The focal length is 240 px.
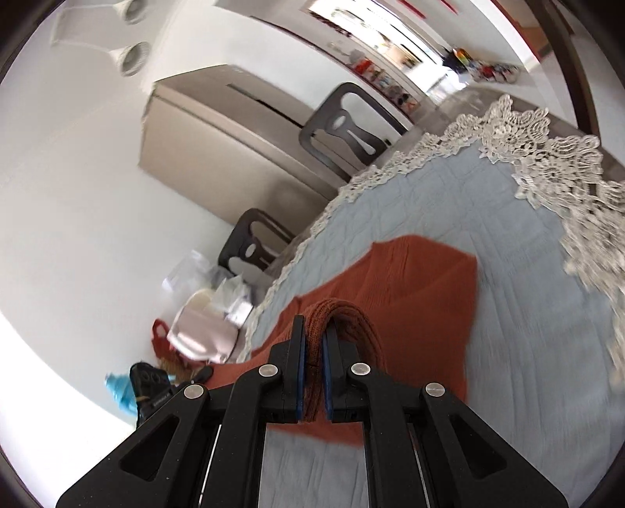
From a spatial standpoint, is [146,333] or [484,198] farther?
[146,333]

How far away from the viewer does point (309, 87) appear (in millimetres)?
1505

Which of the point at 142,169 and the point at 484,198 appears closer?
the point at 484,198

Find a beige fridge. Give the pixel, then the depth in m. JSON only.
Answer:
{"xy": [234, 132], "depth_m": 0.989}

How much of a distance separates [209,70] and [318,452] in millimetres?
1870

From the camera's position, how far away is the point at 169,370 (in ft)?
2.436

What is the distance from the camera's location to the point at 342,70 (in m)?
1.362

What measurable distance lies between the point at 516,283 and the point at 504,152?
145mm

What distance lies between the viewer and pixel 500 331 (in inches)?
4.49

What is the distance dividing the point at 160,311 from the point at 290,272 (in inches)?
31.88

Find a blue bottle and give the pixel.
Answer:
(118, 390)

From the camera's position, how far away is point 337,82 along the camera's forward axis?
4.738 feet

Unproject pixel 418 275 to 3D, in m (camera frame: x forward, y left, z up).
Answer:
(0.196, -0.095, -0.010)

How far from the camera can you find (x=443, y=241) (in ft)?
0.660

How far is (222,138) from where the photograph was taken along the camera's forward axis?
1.019 meters

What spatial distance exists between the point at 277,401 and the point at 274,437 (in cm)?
26.2

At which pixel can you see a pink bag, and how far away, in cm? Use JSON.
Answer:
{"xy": [203, 332], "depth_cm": 67.7}

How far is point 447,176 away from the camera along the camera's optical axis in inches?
9.31

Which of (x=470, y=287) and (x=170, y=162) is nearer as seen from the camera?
(x=470, y=287)

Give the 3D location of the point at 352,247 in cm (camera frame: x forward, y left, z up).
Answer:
(35.8, -6.3, 2.4)
